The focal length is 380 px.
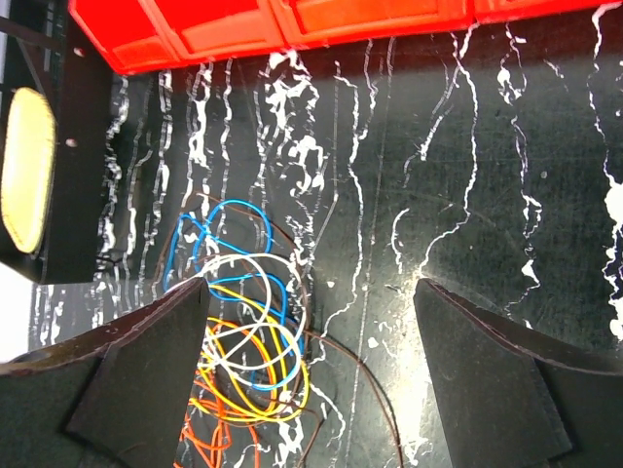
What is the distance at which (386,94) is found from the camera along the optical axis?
0.245 meters

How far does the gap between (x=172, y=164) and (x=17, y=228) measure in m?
0.312

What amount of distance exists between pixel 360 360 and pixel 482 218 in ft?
0.386

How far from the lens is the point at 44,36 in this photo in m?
0.373

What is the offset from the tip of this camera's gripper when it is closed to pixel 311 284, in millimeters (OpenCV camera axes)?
(-1, 14, 127)

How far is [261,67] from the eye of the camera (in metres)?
0.313

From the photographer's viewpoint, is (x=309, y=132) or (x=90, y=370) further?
(x=309, y=132)

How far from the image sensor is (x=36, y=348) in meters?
0.580

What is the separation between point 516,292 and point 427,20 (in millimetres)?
149

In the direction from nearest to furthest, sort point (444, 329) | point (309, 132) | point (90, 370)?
point (90, 370), point (444, 329), point (309, 132)

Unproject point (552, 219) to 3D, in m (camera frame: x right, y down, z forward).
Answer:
(0.119, -0.009, 0.189)

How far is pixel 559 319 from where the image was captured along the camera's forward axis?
0.611 ft

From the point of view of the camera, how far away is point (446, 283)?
0.720ft

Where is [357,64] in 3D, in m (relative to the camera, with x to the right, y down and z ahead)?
(0.029, -0.118, 0.259)

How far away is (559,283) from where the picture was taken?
7.35 inches

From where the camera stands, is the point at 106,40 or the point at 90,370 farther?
the point at 106,40

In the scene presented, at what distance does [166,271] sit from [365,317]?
22.6 centimetres

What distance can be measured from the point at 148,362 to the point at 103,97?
0.417 meters

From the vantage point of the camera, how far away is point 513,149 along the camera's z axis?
7.91 inches

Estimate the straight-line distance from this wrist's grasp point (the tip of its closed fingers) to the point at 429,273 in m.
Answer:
0.103

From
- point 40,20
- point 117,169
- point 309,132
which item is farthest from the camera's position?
point 40,20

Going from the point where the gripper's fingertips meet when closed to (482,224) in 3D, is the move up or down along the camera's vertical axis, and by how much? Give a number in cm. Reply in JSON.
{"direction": "up", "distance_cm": 2.7}

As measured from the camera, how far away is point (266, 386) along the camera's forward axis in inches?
11.50

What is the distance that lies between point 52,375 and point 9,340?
0.743 m

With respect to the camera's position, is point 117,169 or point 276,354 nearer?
point 276,354

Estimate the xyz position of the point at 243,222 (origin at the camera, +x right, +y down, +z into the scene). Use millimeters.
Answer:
(-60, -13, 319)

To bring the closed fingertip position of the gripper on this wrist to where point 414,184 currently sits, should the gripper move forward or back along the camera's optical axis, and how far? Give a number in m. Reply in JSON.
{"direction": "forward", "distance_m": 0.084}
